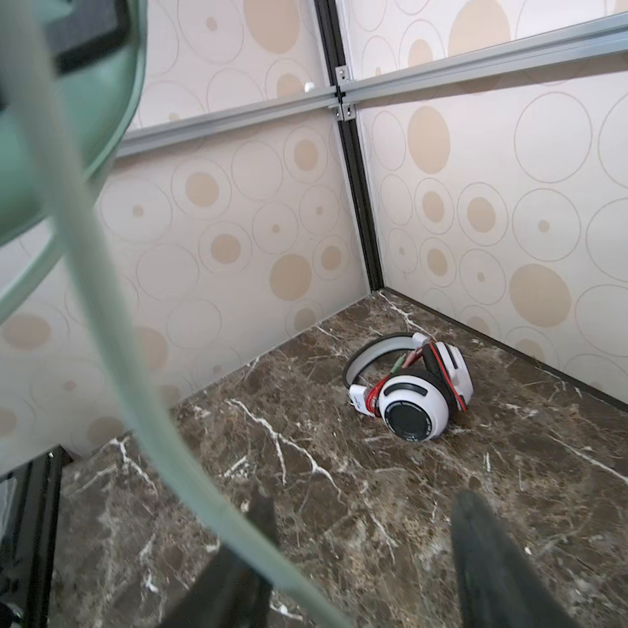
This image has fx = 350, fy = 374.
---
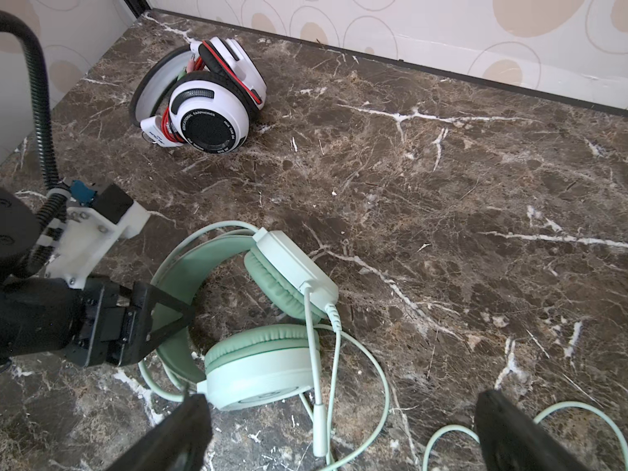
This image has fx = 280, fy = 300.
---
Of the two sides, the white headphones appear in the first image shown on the right.
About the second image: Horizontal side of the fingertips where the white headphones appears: left
